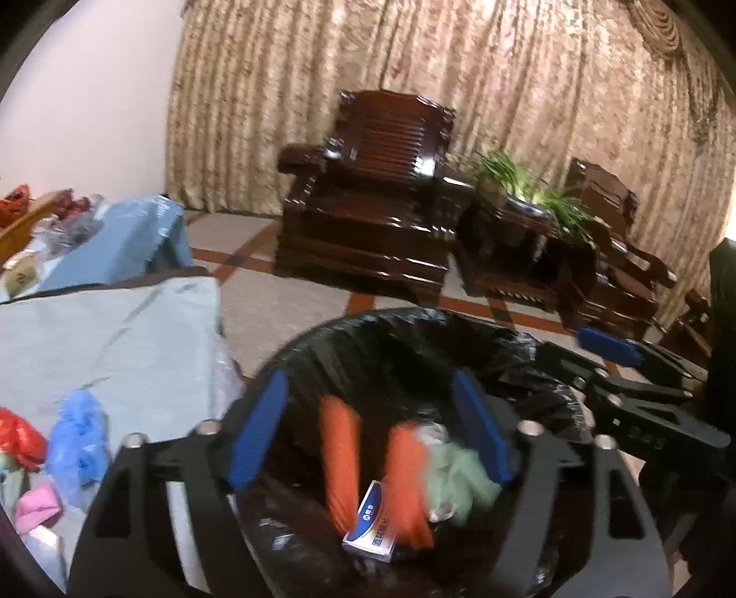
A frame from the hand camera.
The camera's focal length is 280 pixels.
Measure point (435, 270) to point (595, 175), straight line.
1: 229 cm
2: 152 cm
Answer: 2
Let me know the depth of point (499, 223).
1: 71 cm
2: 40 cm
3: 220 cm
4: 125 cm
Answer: 4
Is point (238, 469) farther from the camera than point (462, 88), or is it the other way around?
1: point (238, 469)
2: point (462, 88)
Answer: 2
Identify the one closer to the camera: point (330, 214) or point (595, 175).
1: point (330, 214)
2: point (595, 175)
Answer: 1
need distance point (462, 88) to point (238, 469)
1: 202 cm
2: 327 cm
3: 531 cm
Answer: 1
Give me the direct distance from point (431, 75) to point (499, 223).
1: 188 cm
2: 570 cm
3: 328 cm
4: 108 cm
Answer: 4
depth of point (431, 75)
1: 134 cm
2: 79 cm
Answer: 1
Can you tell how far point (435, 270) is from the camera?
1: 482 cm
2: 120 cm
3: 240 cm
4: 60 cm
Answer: 2
